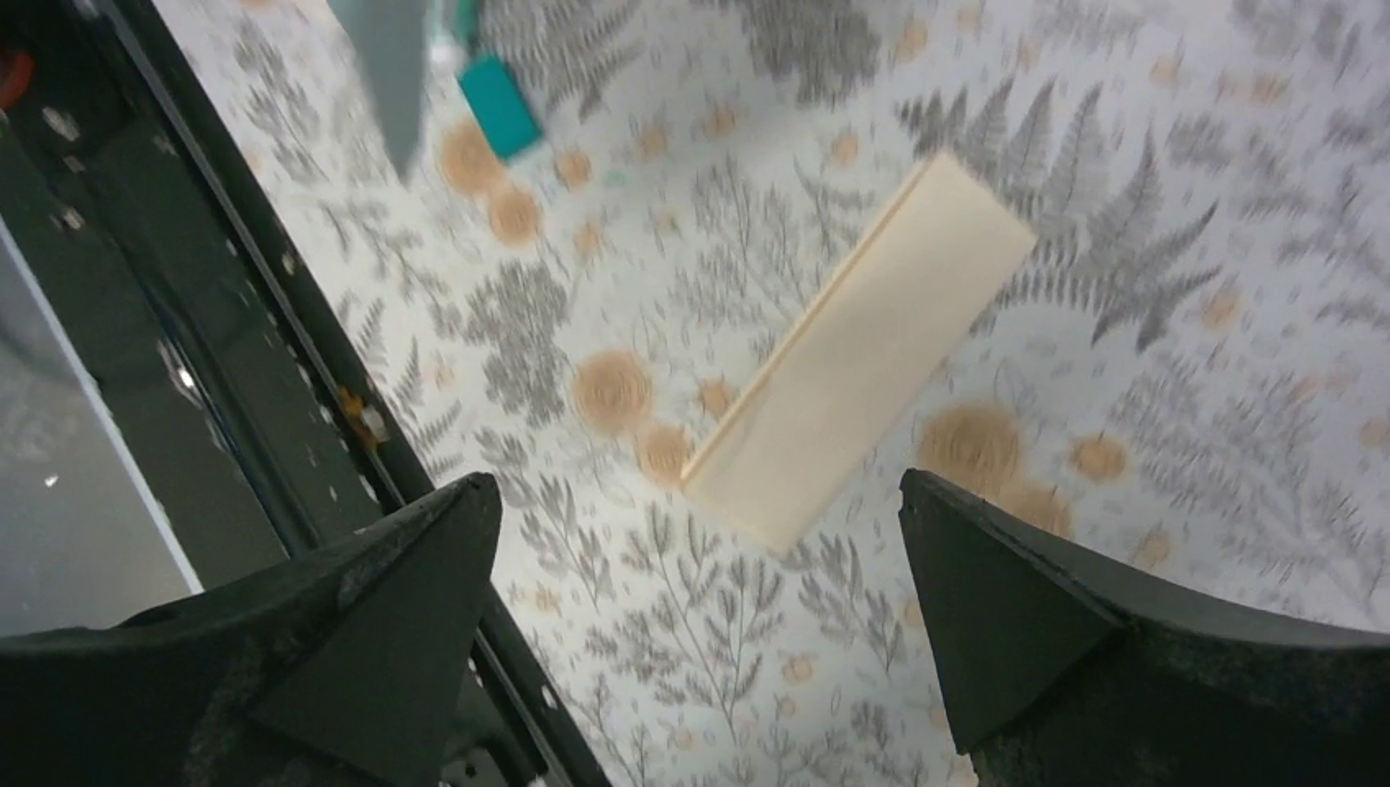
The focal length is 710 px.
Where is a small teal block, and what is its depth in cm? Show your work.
Pixel: (494, 97)
Opposite edges: (476, 59), (521, 150)
Apparent size = sqrt((521 - 476)^2 + (150 - 59)^2) = 102 px
True size: about 5.2 cm
Distance from the camera = focal length * true size / apparent size = 710 * 5.2 / 102 = 36.2 cm
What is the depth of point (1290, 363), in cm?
29.9
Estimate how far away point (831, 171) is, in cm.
33.7
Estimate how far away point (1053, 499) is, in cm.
31.6
